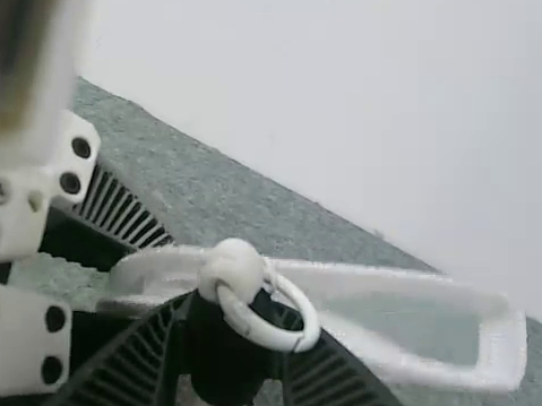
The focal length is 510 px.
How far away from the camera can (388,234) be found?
0.484 m

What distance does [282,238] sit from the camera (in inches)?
16.92

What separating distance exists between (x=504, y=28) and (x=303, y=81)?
6.51 inches

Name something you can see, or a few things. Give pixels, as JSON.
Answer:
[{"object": "pouch", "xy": [409, 327]}]

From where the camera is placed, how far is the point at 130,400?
0.299 ft

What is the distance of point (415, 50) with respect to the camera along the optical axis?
428 mm

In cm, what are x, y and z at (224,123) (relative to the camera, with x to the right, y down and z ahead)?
(-4.5, -7.7, 49.5)

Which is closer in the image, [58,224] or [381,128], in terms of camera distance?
[58,224]

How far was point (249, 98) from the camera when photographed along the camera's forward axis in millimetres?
481

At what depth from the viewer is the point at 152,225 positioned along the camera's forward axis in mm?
169

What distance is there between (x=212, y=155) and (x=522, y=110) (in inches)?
10.76

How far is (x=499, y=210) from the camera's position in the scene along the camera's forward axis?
450mm

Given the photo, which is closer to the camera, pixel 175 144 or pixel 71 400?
pixel 71 400

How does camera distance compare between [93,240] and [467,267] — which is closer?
[93,240]

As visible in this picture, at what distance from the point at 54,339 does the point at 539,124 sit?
0.405m

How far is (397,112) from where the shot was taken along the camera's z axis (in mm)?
450

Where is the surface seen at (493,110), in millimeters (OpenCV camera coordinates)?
(183, -76, 423)

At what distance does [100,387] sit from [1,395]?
3.9 centimetres
